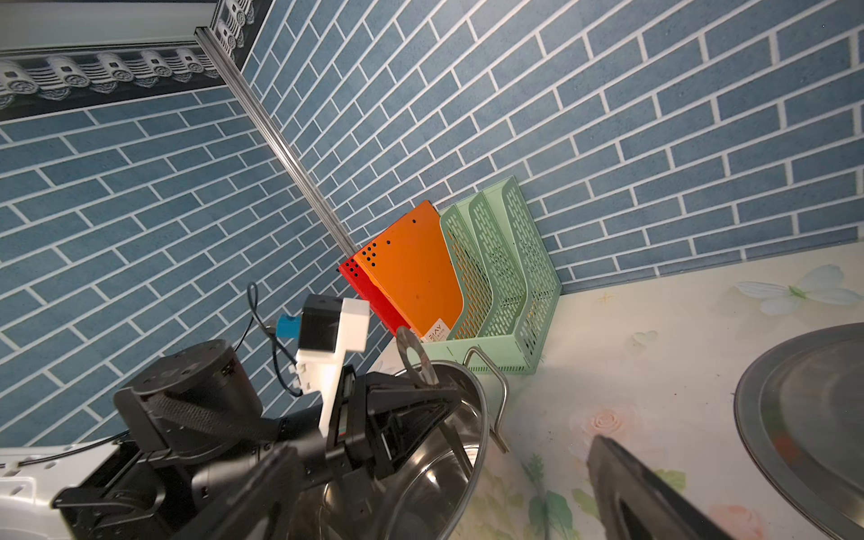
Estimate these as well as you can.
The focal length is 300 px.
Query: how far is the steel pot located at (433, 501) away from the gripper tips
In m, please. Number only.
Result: 0.029
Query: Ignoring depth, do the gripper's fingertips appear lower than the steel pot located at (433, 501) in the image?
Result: no
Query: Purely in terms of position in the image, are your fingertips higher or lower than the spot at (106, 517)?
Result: higher
